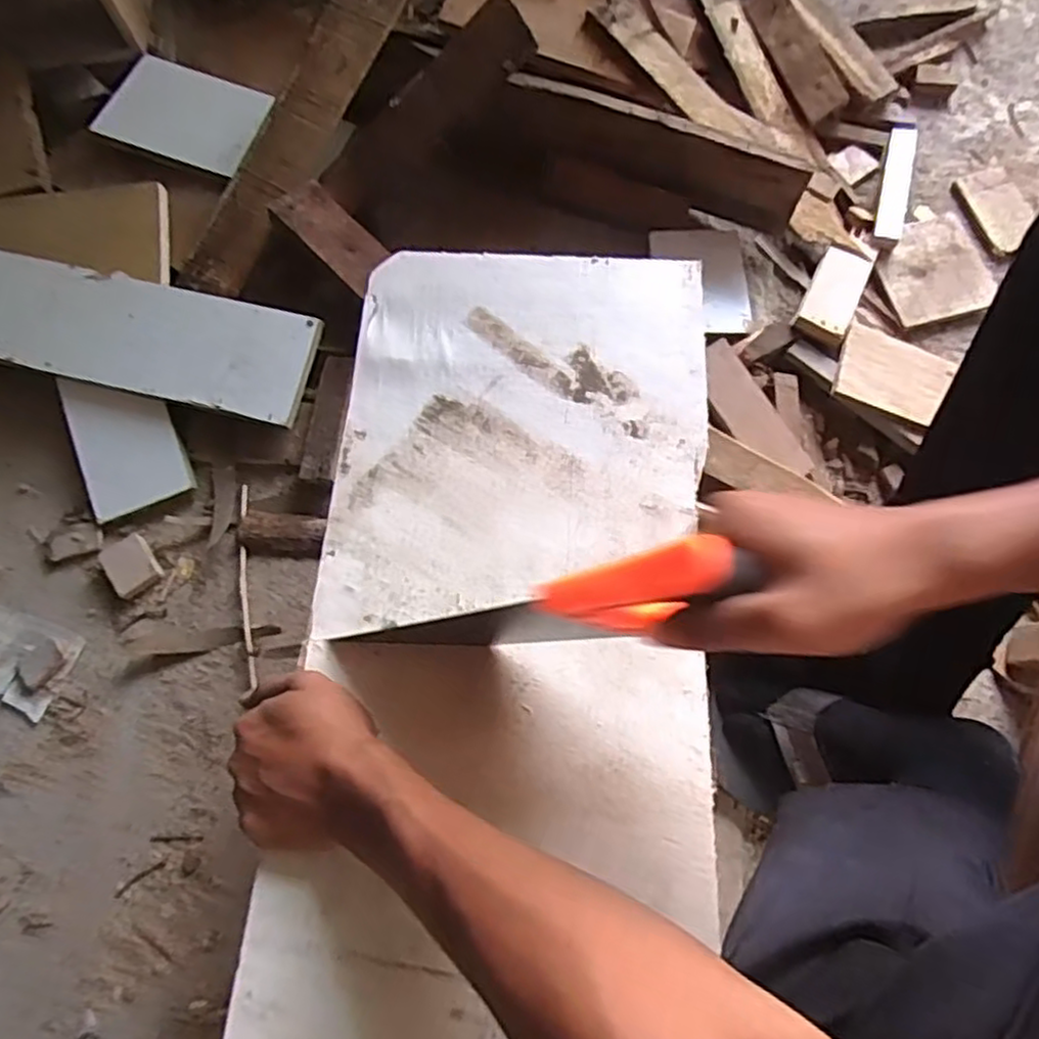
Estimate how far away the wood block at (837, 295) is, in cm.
79.3
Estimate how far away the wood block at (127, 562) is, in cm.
71.6
